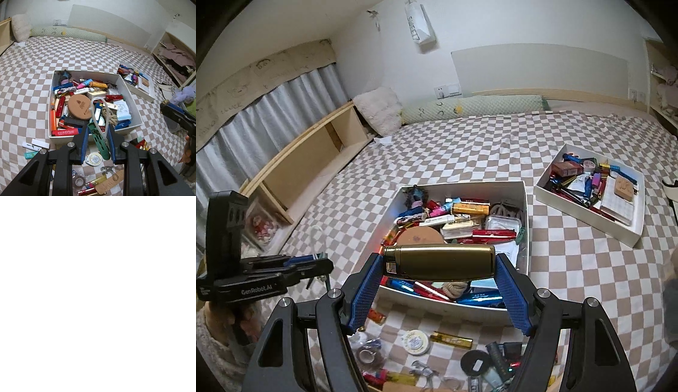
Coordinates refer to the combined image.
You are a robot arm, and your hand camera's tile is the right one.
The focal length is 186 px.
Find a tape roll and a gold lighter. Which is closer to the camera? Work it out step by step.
Tape roll: pixel (368, 356), depth ≈ 25.0 cm
Gold lighter: pixel (440, 263), depth ≈ 10.8 cm
Compare the depths: 10.8 < 25.0
Answer: gold lighter
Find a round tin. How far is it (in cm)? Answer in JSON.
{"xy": [415, 341], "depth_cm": 27.7}
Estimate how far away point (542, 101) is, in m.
0.814
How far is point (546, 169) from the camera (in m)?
0.452
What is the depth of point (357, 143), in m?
1.110
